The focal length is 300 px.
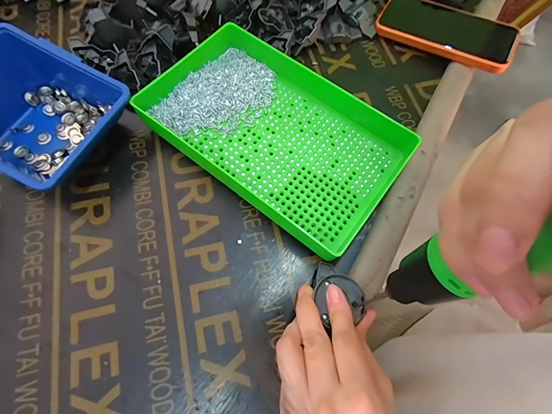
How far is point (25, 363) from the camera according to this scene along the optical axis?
0.763 feet

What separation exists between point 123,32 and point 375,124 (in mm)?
309

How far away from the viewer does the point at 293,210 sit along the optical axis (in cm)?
27.6

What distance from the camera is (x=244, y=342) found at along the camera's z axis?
24.4cm

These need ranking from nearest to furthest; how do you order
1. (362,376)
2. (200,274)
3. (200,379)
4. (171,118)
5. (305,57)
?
(362,376) → (200,379) → (200,274) → (171,118) → (305,57)

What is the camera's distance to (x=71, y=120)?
0.310 m

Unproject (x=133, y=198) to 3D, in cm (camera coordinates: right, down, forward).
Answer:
(-13.9, -0.8, 28.8)

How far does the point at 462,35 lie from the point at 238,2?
30.2cm

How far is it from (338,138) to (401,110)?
0.313 ft

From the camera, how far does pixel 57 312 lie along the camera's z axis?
248mm

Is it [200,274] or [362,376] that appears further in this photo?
[200,274]

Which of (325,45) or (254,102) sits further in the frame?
(325,45)

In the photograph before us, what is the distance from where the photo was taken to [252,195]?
0.932 ft

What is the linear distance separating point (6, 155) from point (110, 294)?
0.185 meters

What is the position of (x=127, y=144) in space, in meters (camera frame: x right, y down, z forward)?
(-0.156, -0.066, 0.311)

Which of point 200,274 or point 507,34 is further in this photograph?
point 507,34

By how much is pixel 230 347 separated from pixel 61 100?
30.7cm

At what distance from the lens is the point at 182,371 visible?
0.234 meters

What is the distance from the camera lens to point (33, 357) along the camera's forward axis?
23.5cm

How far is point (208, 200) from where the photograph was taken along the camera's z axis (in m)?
0.290

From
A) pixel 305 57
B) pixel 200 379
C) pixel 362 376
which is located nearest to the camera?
pixel 362 376

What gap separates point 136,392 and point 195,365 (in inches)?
1.84

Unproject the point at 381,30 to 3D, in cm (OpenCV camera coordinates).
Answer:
(13.4, -22.5, 37.7)
